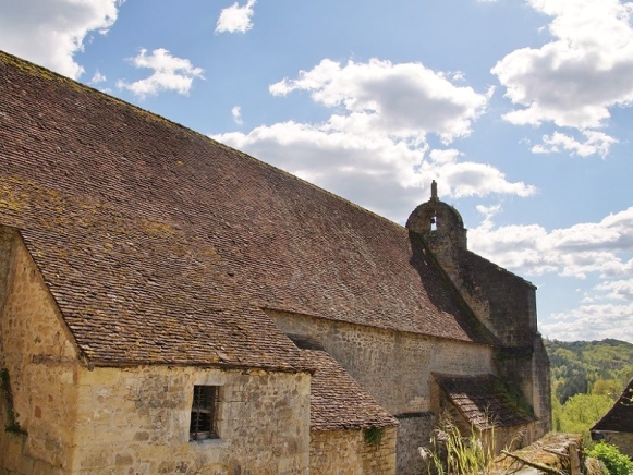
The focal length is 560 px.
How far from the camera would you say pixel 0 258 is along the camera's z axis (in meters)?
8.32

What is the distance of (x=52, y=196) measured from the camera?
9.22 meters

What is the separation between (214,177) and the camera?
14.1 m

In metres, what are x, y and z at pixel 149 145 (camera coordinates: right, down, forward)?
(-3.92, -2.16, 13.13)

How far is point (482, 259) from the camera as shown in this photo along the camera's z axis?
73.8 ft

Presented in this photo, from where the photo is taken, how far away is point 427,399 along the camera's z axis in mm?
16644

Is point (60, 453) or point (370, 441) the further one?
point (370, 441)

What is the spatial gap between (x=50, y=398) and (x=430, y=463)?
11.3m

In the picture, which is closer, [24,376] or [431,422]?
[24,376]

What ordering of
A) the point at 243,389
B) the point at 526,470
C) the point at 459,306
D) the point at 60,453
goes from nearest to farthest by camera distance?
the point at 60,453, the point at 243,389, the point at 526,470, the point at 459,306

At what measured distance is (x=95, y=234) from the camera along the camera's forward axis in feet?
29.3

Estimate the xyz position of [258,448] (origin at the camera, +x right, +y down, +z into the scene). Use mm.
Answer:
(-878, 3200, 8539)

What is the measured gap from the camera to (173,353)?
7474 mm

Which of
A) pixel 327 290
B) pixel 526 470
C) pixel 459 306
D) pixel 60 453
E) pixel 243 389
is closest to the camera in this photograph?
pixel 60 453

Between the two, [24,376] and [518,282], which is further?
[518,282]

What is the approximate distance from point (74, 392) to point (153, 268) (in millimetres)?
2643

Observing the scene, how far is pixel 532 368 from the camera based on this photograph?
2032cm

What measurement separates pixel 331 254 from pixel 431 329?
3911mm

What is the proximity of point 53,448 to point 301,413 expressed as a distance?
3795mm

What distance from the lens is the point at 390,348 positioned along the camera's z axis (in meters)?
15.2

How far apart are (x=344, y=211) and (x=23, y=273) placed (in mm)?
12115

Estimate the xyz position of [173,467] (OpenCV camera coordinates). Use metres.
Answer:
(-1.90, 3.06, 7.44)

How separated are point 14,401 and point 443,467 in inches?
478
